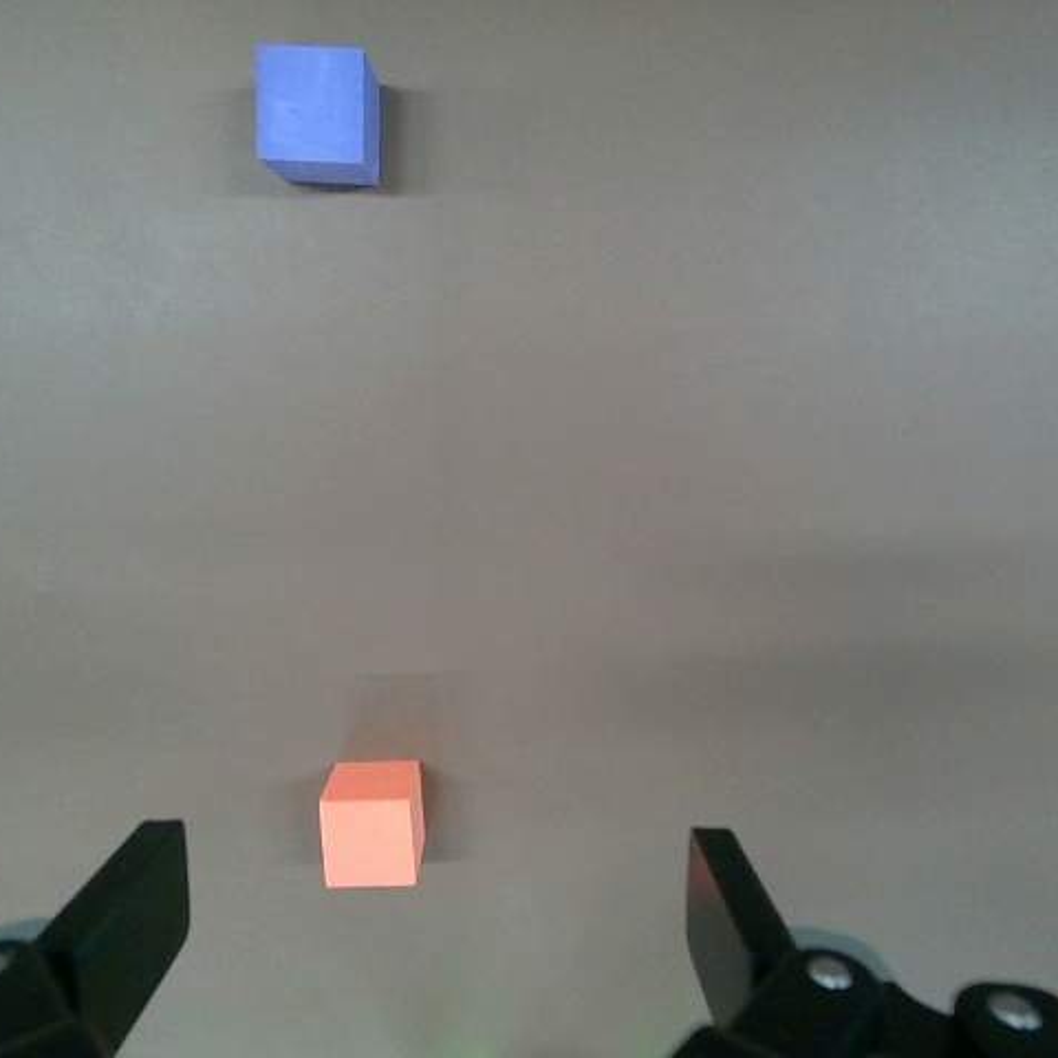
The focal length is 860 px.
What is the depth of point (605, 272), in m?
0.546
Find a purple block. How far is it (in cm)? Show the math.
Location: (314, 113)
Edges: (256, 116), (380, 116)
Apparent size = 380 - 256 = 124 px
Actual size ≈ 7.0 cm
Depth = focal length · actual size / apparent size = 860 · 7.0 / 124 = 48.5 cm
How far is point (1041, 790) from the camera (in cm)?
62.0
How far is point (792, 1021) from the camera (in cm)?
9.7
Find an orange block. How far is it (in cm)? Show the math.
Location: (375, 823)
Edges: (371, 761), (371, 887)
Apparent size = 887 - 761 = 126 px
Actual size ≈ 8.3 cm
Depth = focal length · actual size / apparent size = 860 · 8.3 / 126 = 56.7 cm
